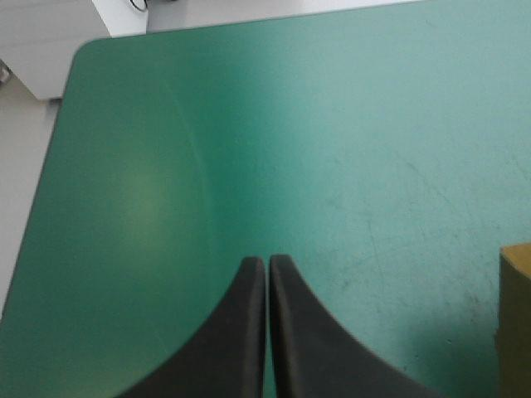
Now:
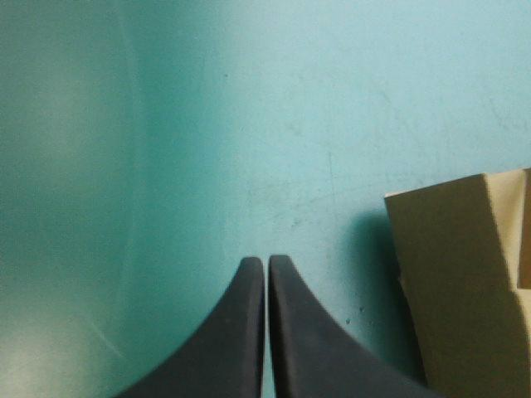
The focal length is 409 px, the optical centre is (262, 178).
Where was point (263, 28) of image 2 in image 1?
[301, 127]
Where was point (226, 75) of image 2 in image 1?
[274, 167]
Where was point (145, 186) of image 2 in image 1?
[218, 263]
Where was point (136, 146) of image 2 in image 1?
[209, 232]
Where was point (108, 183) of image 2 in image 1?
[189, 264]
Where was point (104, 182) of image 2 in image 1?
[187, 264]
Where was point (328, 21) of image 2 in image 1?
[354, 114]
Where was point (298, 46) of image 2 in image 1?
[331, 137]
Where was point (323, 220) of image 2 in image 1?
[370, 280]
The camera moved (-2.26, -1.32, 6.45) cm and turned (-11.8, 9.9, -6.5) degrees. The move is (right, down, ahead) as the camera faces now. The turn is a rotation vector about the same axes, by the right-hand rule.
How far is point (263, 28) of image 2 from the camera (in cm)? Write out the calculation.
Match in image 1: (301, 127)
Lens distortion: small
Without the rotation = (301, 127) rotated by (11.8, -9.9, 6.5) degrees = (241, 39)
Shift in x = 241 - 263 = -22 px
Pixels from centre = 241 - 262 = -21 px
Depth = (focal length * move right - pixels from centre * move ahead) / shift = (409 * (-2.26) - (-21) * 6.45) / (-22) = (-924.34 - (-135.45)) / (-22) = -788.89 / (-22) = 35.9 cm
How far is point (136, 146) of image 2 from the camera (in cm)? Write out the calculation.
Match in image 1: (209, 232)
Lens distortion: small
Without the rotation = (209, 232) rotated by (11.8, -9.9, 6.5) degrees = (134, 137)
Shift in y = 137 - 146 = -9 px, too small to triangulate
Depth: about 30.7 cm
